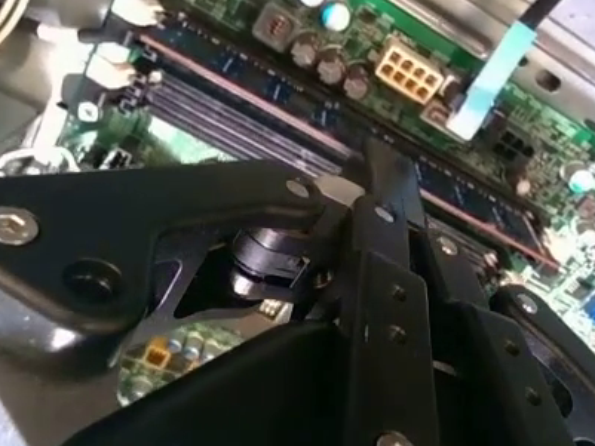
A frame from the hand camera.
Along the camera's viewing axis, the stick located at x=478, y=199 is 0.18 meters out.
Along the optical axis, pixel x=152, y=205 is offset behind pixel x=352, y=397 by 0.02 meters.
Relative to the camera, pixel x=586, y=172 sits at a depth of 0.18 meters.
